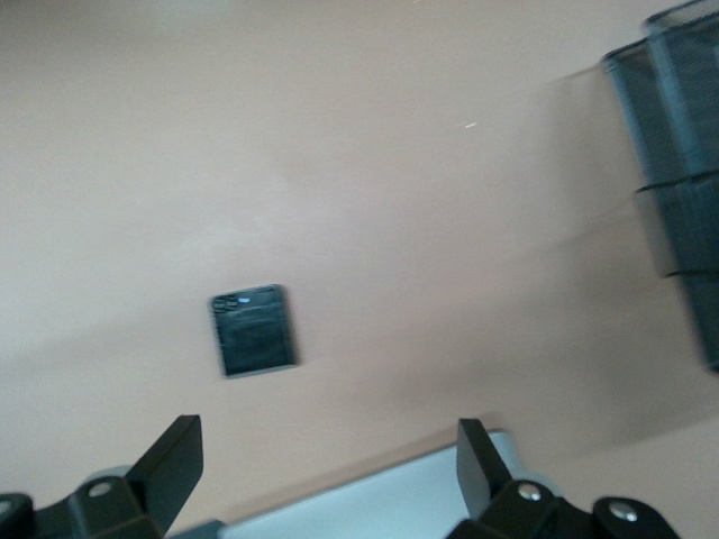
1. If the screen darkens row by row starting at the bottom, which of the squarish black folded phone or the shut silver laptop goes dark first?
The shut silver laptop
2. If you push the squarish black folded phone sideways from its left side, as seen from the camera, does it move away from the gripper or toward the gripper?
Toward the gripper
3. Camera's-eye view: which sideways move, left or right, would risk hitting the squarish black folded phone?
Left
